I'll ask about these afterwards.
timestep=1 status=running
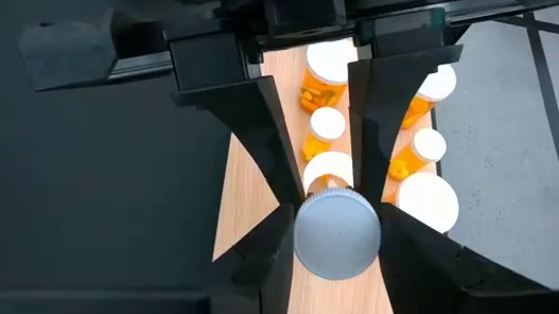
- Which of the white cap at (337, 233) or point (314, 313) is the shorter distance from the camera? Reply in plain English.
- The white cap at (337, 233), I think.
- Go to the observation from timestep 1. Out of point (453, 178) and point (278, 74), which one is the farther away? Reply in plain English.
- Point (453, 178), it's more distant.
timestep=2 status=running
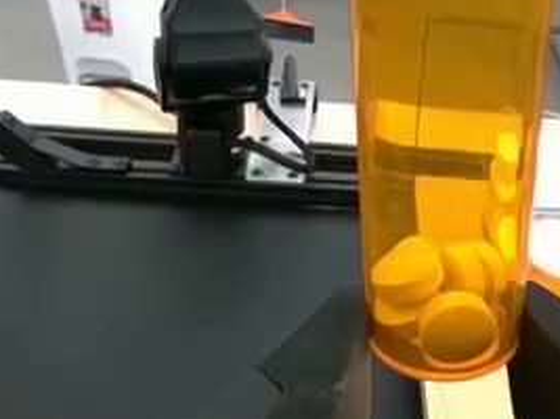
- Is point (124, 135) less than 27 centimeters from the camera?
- No.
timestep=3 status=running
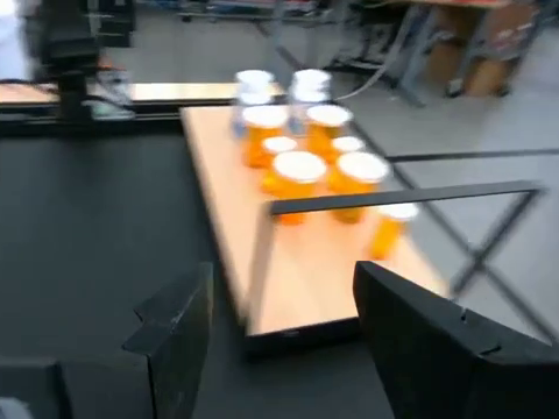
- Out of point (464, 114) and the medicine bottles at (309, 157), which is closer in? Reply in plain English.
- The medicine bottles at (309, 157) is the nearer one.
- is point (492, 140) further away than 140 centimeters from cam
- Yes.
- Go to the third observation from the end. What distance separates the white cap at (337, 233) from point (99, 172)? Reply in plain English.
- About 29.7 centimeters apart.
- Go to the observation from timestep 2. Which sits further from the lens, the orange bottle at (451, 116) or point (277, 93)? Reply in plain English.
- Point (277, 93) is further away.
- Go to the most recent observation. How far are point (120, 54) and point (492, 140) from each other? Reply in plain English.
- They're about 287.0 centimeters apart.
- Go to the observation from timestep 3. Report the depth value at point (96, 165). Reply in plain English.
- It's roughly 49.4 centimeters from the lens.
